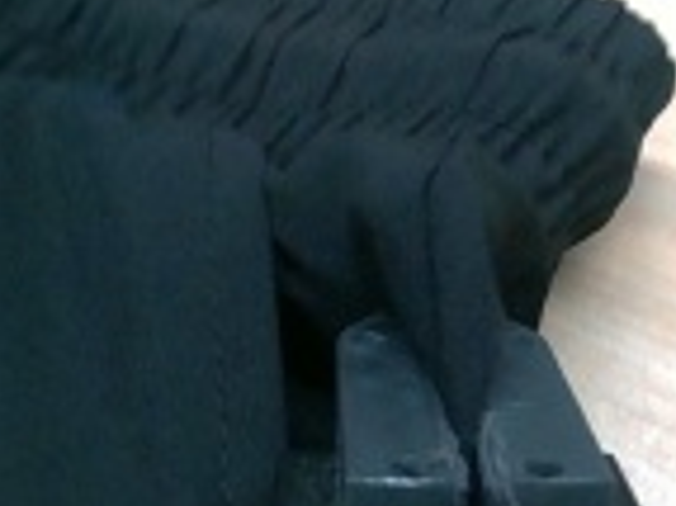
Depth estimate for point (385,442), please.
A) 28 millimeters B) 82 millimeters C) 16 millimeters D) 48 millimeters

B) 82 millimeters

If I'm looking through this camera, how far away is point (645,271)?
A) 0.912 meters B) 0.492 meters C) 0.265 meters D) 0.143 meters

D) 0.143 meters

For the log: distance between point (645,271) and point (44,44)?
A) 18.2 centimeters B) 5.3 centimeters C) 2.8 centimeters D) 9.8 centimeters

D) 9.8 centimeters

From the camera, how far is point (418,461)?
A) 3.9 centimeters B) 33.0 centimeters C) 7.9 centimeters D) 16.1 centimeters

C) 7.9 centimeters

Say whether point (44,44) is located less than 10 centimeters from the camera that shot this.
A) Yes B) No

B) No

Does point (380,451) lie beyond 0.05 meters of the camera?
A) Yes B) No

A) Yes

